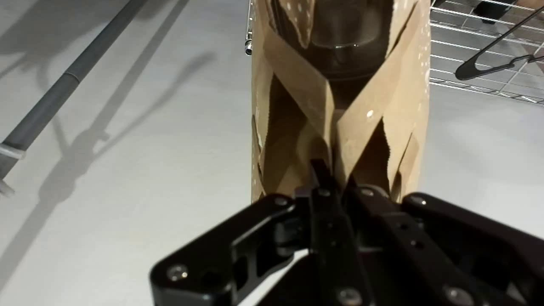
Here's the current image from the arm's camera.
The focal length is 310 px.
Question: How do the spot at x=382, y=208 and the spot at x=219, y=184 compare, which is closer to the camera?
Answer: spot at x=382, y=208

Question: Which one is farther, camera-wise: the spot at x=517, y=146 or the spot at x=50, y=101?
Answer: spot at x=517, y=146

Question: How far back from the lens is the spot at x=228, y=221 in inches? Round it. Number only.
Answer: 4

Question: Check whether the distance from the camera to the spot at x=438, y=287 exceeds 1.5 inches.
Answer: Yes.

Question: So how far away from us is the spot at x=193, y=52 in this picture in inches? Round it. Number only.
Answer: 35

